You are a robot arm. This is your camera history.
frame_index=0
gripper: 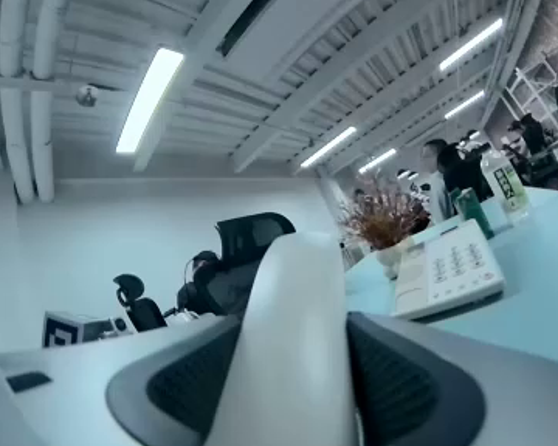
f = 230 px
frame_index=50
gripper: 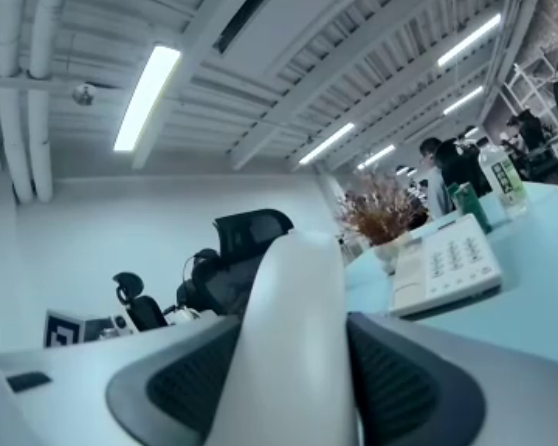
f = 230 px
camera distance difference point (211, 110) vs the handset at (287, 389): 2.6 m
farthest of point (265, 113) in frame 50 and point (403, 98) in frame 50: point (403, 98) in frame 50
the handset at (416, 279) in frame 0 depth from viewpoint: 0.3 m
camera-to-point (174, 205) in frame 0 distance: 3.0 m
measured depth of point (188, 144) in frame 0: 3.1 m
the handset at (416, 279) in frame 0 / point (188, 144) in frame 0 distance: 3.3 m
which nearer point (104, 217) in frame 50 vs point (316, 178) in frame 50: point (104, 217) in frame 50
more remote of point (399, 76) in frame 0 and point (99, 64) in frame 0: point (399, 76) in frame 0
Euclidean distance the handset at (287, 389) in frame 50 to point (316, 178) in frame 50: 5.0 m
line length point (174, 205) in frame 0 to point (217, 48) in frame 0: 2.0 m
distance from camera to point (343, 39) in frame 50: 2.2 m
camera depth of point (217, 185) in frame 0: 3.5 m
